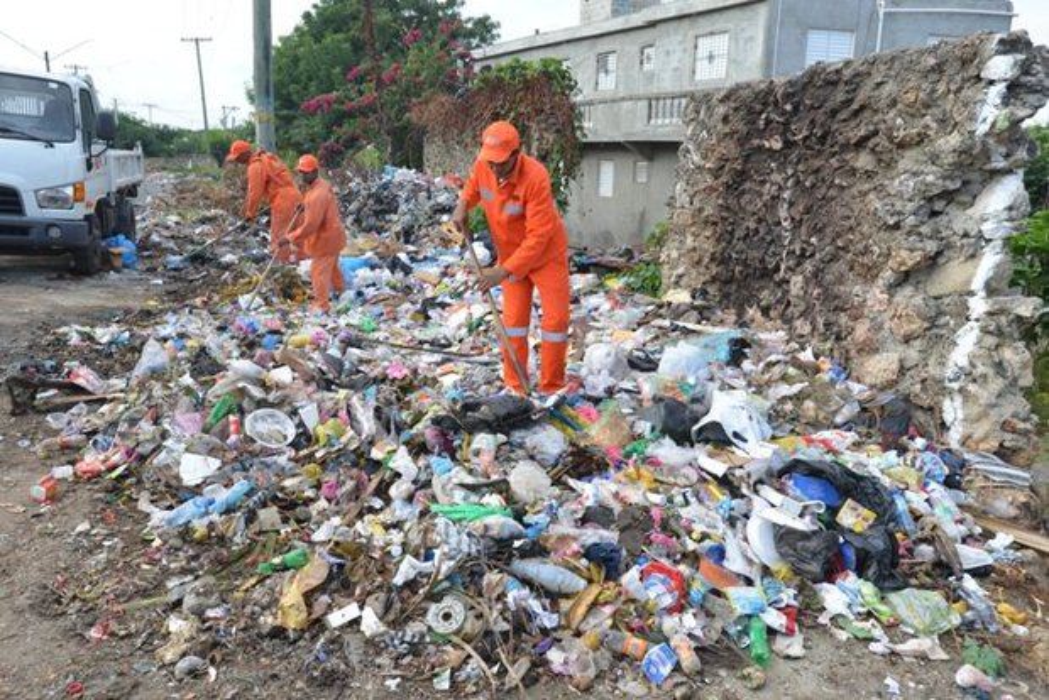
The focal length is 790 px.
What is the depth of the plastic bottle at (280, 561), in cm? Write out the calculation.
Opposite edges: (257, 571), (308, 555)
Physical span ≈ 22.7 cm
Apparent span = sqrt((308 - 257)^2 + (571 - 555)^2) = 53 px
Depth = focal length * physical span / apparent span = 790 * 22.7 / 53 = 338.4 cm
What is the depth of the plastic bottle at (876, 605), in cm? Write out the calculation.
Opposite edges: (860, 580), (890, 625)
Physical span ≈ 22.1 cm
Apparent span = sqrt((890 - 860)^2 + (625 - 580)^2) = 54 px
Depth = focal length * physical span / apparent span = 790 * 22.1 / 54 = 323.3 cm
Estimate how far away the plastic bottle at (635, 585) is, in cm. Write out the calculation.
Opposite edges: (632, 566), (640, 601)
Physical span ≈ 14.2 cm
Apparent span = sqrt((640 - 632)^2 + (601 - 566)^2) = 36 px
Depth = focal length * physical span / apparent span = 790 * 14.2 / 36 = 311.6 cm
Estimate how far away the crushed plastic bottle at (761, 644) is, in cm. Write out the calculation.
Opposite edges: (755, 616), (762, 666)
Physical span ≈ 18.8 cm
Apparent span = sqrt((762 - 755)^2 + (666 - 616)^2) = 50 px
Depth = focal length * physical span / apparent span = 790 * 18.8 / 50 = 297.0 cm
